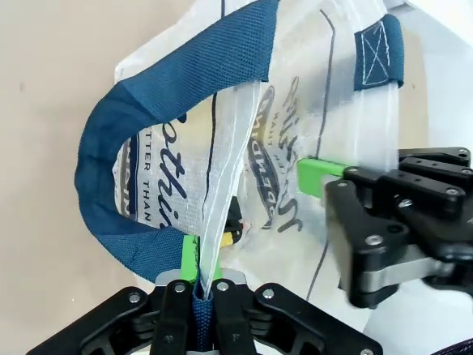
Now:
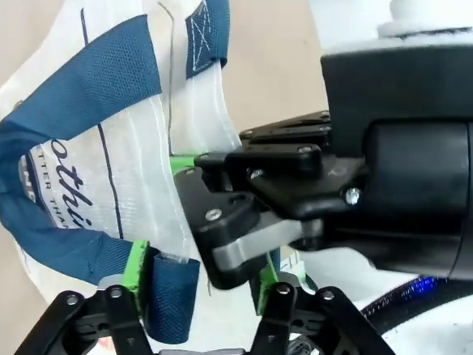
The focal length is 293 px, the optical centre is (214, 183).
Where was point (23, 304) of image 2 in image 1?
[77, 259]
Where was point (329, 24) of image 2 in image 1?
[438, 76]
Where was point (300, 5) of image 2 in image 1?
[415, 50]
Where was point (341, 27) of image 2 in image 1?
[449, 81]
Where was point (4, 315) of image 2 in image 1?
[53, 263]
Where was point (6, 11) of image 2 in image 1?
out of view
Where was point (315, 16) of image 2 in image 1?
[427, 65]
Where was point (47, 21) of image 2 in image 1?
[177, 1]
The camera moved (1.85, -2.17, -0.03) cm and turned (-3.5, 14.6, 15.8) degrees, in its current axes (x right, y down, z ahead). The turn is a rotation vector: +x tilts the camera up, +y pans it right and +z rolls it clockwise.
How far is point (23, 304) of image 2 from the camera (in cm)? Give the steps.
Same point in image 1: (77, 259)
Lens distortion: too large to triangulate
Depth ~ 31.3 cm
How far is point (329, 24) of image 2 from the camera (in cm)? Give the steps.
Same point in image 1: (438, 76)
Lens distortion: too large to triangulate
Depth ~ 66.8 cm
